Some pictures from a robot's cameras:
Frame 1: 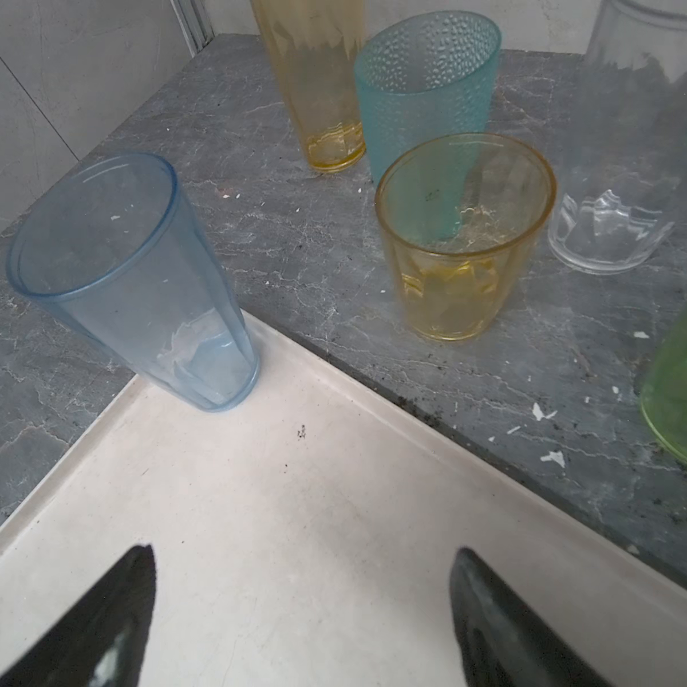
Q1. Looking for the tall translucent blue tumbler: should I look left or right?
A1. Left

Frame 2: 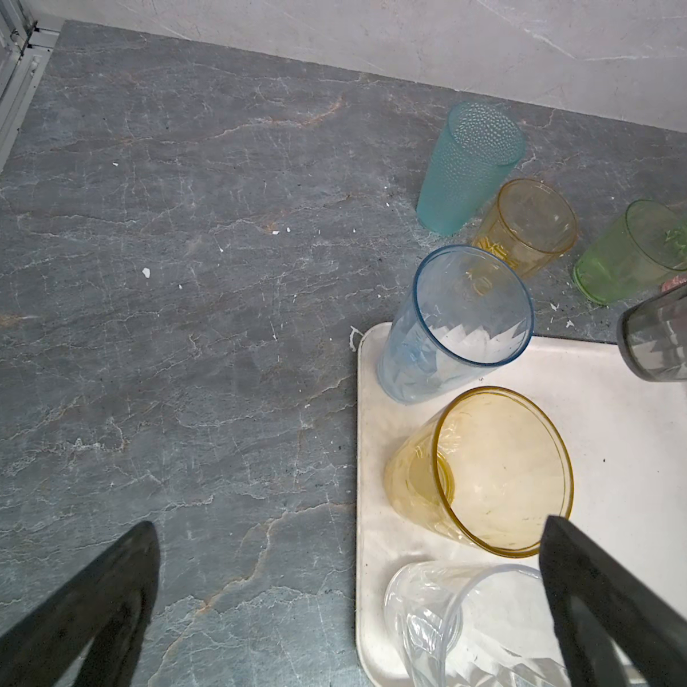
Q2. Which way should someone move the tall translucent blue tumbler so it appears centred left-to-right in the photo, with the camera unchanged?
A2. Left

